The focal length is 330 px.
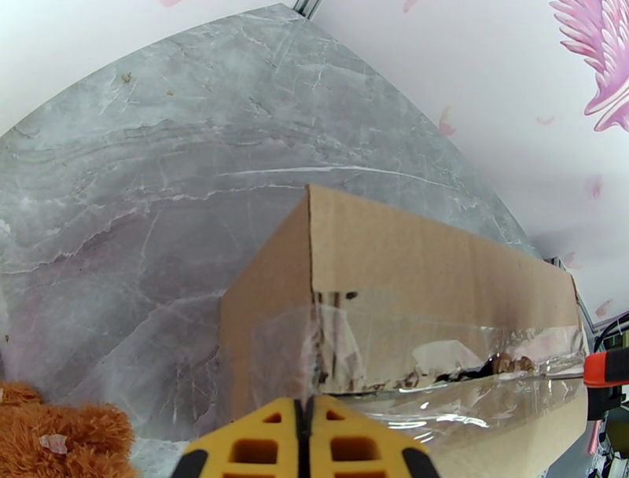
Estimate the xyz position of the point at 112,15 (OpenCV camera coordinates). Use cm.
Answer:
(-19.7, -23.5, 22.0)

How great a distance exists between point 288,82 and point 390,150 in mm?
154

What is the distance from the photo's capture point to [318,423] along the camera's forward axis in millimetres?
73

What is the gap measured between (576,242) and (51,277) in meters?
0.82

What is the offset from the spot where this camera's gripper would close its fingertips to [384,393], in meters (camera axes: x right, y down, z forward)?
(0.022, -0.001, 0.006)

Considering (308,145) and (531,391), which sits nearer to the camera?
(531,391)

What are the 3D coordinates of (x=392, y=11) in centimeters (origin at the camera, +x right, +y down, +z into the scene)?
(14.9, -40.6, 44.2)

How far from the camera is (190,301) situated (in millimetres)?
234

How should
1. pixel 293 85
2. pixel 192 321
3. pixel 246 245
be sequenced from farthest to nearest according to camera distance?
pixel 293 85 > pixel 246 245 > pixel 192 321

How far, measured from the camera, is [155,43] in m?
0.31

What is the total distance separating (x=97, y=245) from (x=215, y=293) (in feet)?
0.34

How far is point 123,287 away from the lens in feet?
0.70

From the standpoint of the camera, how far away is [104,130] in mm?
249

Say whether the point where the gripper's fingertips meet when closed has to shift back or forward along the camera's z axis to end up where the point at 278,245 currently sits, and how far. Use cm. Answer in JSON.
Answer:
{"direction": "forward", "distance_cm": 3.7}

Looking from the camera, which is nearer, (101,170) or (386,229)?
(386,229)

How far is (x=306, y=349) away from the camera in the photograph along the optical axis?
0.301 ft

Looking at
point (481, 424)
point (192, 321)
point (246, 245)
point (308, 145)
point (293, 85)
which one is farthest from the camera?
point (293, 85)

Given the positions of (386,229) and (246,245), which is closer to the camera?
(386,229)

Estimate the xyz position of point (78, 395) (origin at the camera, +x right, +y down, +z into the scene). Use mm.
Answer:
(-161, 105, 169)

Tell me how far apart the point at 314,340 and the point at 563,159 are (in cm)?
60.3

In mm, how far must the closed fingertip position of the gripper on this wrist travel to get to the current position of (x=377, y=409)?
21

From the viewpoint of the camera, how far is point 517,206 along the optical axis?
1.791ft

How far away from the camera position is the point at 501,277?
132 millimetres

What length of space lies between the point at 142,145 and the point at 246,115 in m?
0.12

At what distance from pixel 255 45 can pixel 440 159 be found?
311mm

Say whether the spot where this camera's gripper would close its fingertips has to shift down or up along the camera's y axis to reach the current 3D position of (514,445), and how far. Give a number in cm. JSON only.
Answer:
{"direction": "down", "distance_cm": 4.3}

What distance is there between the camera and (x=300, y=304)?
0.333ft
